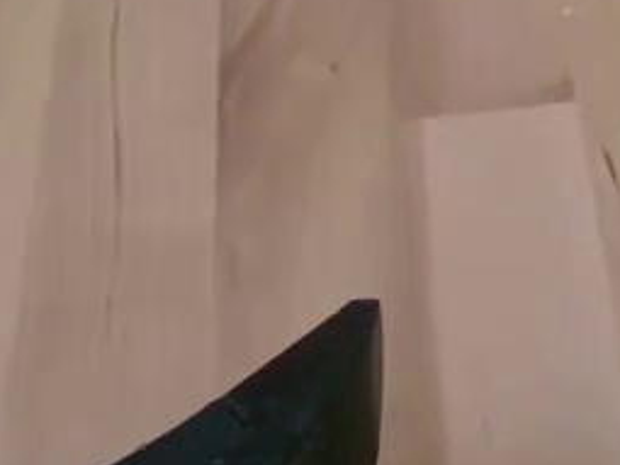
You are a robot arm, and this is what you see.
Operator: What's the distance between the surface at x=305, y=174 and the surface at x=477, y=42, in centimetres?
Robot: 5.7 cm
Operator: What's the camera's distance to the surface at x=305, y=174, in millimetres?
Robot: 196 mm
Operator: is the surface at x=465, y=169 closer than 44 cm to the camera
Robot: yes
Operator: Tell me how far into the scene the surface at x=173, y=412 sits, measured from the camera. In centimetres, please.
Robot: 18.0 cm
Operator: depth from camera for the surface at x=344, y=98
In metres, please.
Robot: 0.202 m
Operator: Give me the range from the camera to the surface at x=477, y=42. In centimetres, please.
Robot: 20.1 cm
